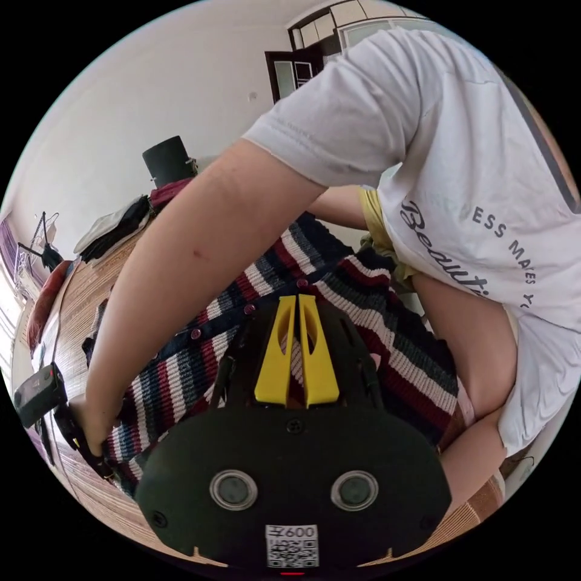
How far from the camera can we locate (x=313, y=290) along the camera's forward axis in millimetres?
350

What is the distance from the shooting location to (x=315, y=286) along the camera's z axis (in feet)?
1.163
